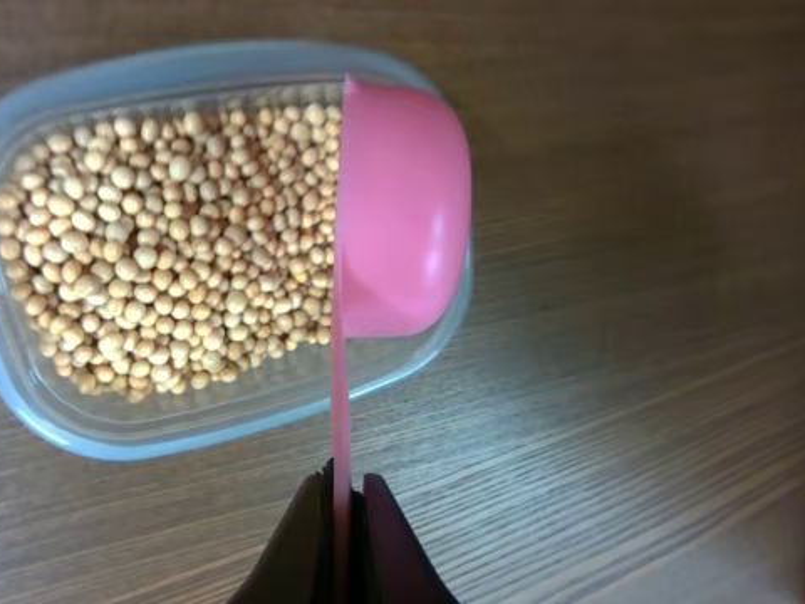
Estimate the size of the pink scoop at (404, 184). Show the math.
True size ≈ 6.6 cm
Edge pixels: (404, 88), (404, 334)
Apparent size = 334 − 88 = 246 px
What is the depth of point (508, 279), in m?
0.300
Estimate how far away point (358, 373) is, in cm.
19.8
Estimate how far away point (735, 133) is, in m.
0.340
